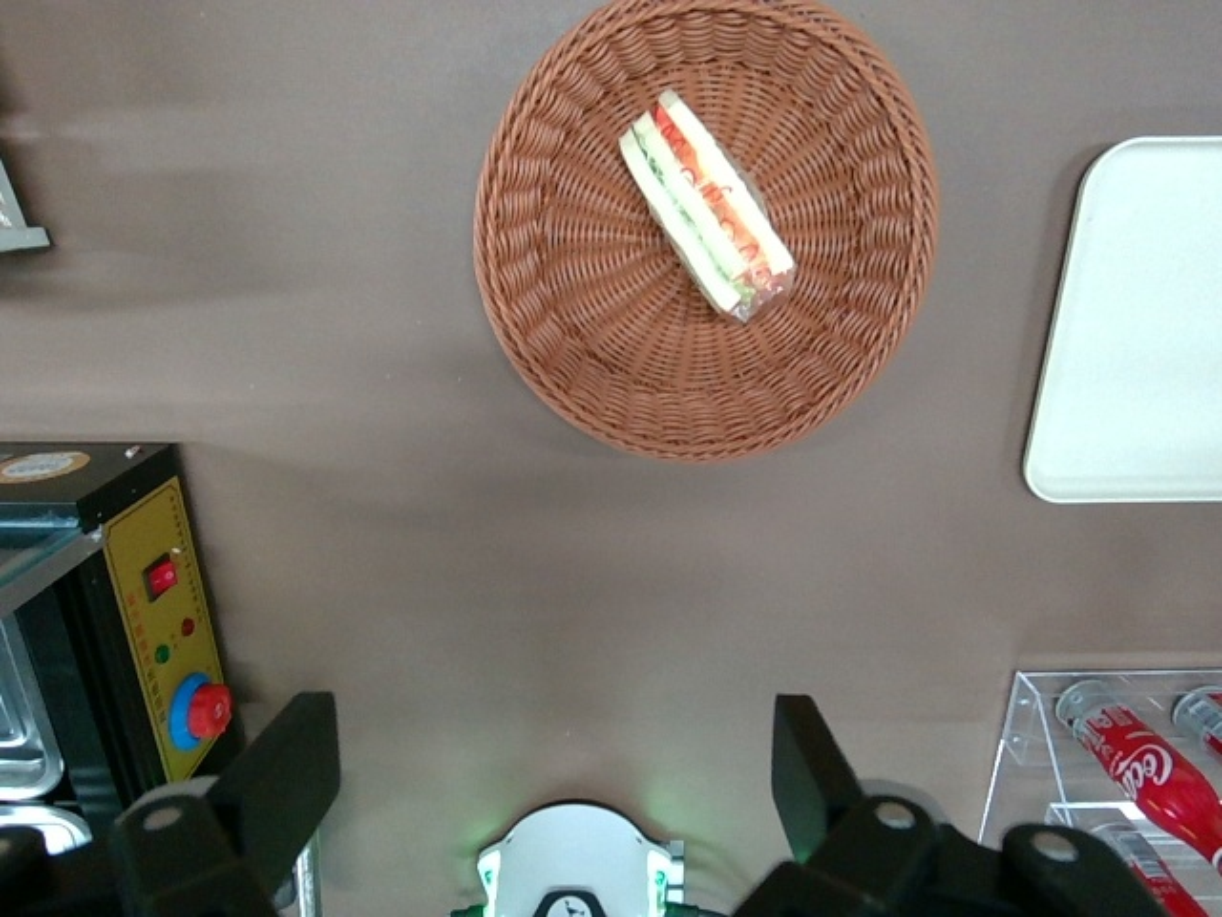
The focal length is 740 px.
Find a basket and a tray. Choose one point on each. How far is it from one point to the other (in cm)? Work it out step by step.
Basket: pixel (573, 306), depth ≈ 52.7 cm
Tray: pixel (1137, 323), depth ≈ 54.3 cm
Gap in the image plane ≈ 41.4 cm
Depth gap = 54.3 − 52.7 = 1.6 cm
Distance = √(gap in the image plane² + depth gap²) = √(41.4² + 1.6²) = 41.4 cm
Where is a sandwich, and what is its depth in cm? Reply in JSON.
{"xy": [707, 201], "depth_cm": 42.7}
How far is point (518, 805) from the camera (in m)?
0.708
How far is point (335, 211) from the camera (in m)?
0.515
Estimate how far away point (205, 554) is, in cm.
60.9
